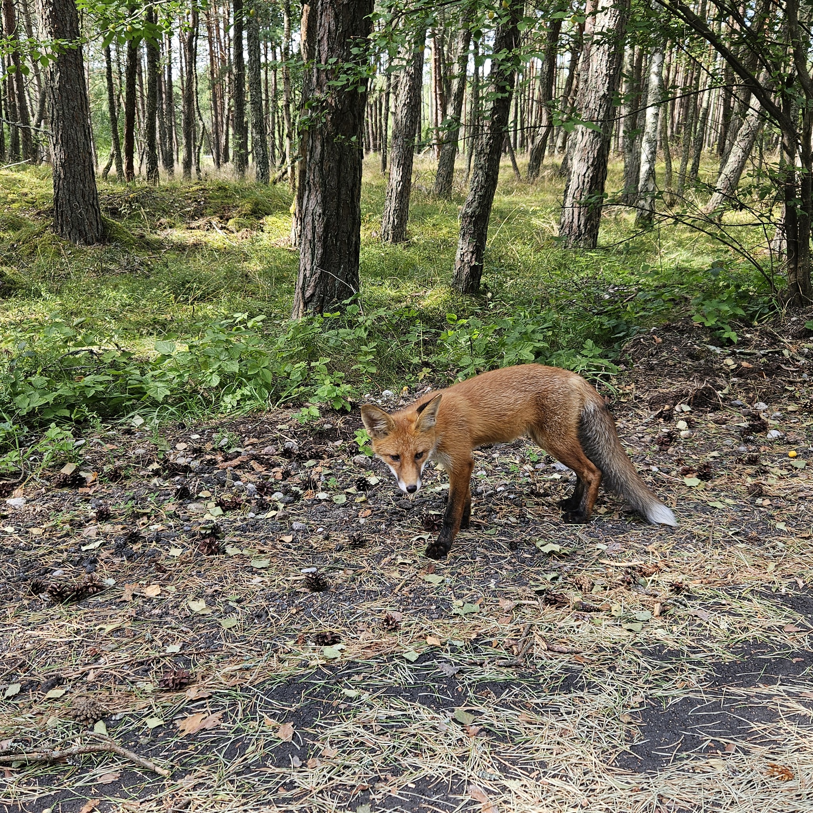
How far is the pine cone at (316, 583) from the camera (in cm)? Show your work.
Endpoints: (304, 582), (328, 582)
True size ≈ 13.5 cm
Size in pixels = 328 - 304 = 24 px
Focal length ≈ 580 px
Distance from the camera = focal length · true size / size in pixels = 580 · 13.5 / 24 = 326.2 cm
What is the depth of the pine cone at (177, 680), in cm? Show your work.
Endpoints: (158, 681), (191, 678)
True size ≈ 15.0 cm
Size in pixels = √((191 - 158)² + (681 - 678)²) = 33 px
Distance from the camera = focal length · true size / size in pixels = 580 · 15.0 / 33 = 263.6 cm
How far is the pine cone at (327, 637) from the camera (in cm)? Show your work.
Endpoints: (313, 638), (341, 638)
True size ≈ 14.0 cm
Size in pixels = 341 - 313 = 28 px
Distance from the camera = focal length · true size / size in pixels = 580 · 14.0 / 28 = 290.0 cm
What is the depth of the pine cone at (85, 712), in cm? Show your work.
Endpoints: (74, 699), (96, 721)
True size ≈ 13.3 cm
Size in pixels = √((96 - 74)² + (721 - 699)²) = 31 px
Distance from the camera = focal length · true size / size in pixels = 580 · 13.3 / 31 = 248.8 cm
